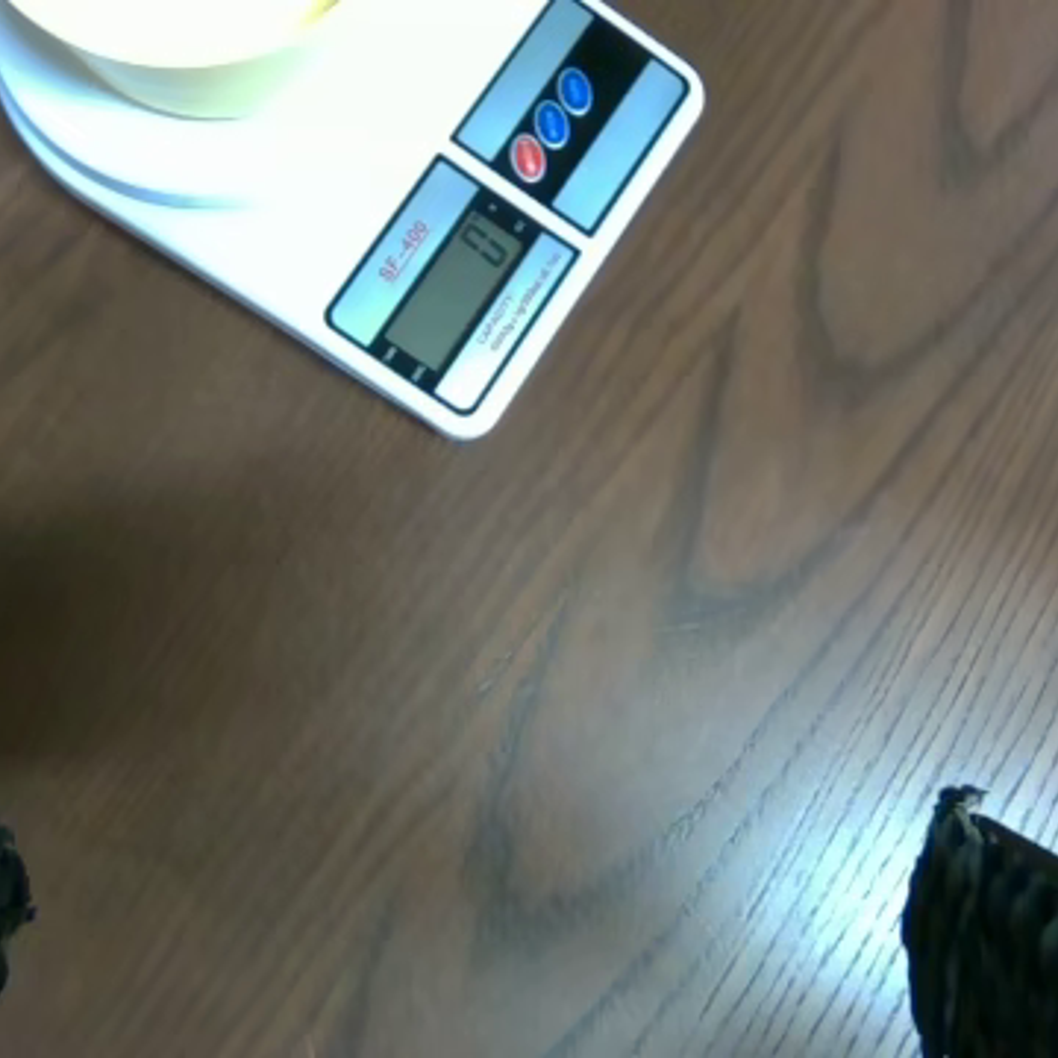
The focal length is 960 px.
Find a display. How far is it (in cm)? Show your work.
Pixel: (474, 263)
Edges: (410, 353), (498, 228)
Apparent span = sqrt((498 - 410)^2 + (353 - 228)^2) = 153 px
Actual span: about 5.0 cm
Distance = focal length * actual span / apparent span = 960 * 5.0 / 153 = 31.4 cm
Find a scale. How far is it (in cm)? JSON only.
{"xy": [401, 210], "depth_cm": 30.0}
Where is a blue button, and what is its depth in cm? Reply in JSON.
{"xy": [571, 83], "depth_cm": 31.3}
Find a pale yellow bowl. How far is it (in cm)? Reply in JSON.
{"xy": [201, 57], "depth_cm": 23.9}
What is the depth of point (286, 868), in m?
0.287
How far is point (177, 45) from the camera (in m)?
0.240
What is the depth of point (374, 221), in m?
0.299
